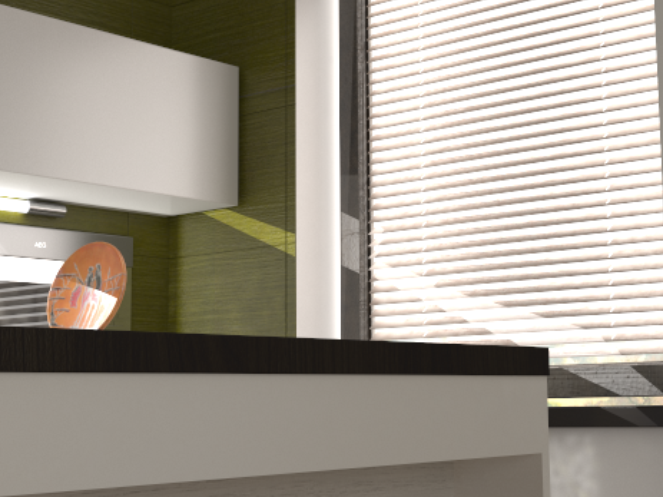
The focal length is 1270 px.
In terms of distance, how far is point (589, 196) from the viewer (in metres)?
12.6

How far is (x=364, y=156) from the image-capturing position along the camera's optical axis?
3.80 meters

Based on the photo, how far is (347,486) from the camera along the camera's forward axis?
2241mm

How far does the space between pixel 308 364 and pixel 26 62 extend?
178 centimetres

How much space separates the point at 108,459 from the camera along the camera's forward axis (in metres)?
1.62

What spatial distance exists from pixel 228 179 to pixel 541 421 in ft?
5.73

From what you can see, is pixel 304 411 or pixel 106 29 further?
pixel 106 29

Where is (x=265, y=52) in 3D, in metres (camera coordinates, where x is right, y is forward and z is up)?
(-0.20, 3.88, 0.60)

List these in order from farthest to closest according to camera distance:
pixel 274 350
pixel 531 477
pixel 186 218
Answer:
1. pixel 186 218
2. pixel 531 477
3. pixel 274 350

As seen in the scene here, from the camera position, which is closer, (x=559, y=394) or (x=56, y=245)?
(x=559, y=394)

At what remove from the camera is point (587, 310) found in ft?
10.7

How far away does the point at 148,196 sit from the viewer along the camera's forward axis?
370 centimetres

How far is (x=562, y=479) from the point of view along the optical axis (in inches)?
120

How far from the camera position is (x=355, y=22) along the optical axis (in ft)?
12.6

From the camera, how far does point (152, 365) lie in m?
1.68

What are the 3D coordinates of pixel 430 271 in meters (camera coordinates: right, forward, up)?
(0.28, 3.63, -0.07)

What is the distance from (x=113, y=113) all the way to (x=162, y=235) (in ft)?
2.05

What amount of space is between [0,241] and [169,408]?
2.07 m

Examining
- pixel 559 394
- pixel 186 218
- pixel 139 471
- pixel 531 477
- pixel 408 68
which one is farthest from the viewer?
pixel 408 68

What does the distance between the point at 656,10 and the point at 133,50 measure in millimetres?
1514

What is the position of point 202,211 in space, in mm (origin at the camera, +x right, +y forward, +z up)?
(-399, 4005, 117)

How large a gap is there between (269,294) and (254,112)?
1.85 ft

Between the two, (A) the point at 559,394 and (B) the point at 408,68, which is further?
(B) the point at 408,68
